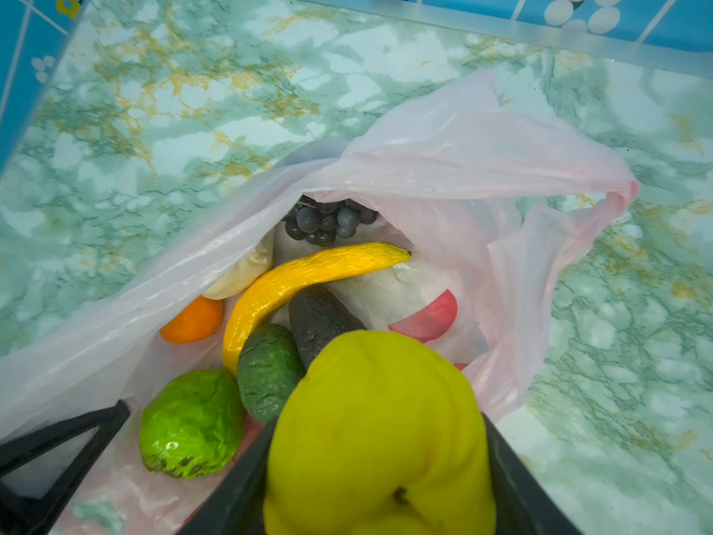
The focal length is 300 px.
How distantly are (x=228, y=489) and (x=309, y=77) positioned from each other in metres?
0.339

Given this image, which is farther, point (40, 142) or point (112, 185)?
point (40, 142)

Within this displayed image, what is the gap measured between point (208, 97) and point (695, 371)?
1.649 ft

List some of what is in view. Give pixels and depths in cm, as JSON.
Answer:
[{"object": "banana", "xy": [305, 282], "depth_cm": 26.1}, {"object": "yellow ribbed fruit", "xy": [379, 417], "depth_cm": 7.3}]

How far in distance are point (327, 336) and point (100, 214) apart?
11.87 inches

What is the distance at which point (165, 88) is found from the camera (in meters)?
0.349

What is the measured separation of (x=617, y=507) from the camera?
8.42 inches

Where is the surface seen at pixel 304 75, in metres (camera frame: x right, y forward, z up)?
(-0.054, 0.314, 0.191)

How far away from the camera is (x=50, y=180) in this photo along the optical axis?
0.363 metres

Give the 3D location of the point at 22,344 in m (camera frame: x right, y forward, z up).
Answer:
(-0.351, 0.338, -0.075)

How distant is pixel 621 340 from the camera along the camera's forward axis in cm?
22.6

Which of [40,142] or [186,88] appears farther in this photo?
[40,142]

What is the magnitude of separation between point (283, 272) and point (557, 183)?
8.13 inches

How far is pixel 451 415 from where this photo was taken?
76mm

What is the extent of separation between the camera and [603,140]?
246mm

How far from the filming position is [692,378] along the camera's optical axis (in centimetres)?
21.3

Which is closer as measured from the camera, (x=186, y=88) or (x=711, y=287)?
(x=711, y=287)

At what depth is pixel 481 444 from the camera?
76 mm
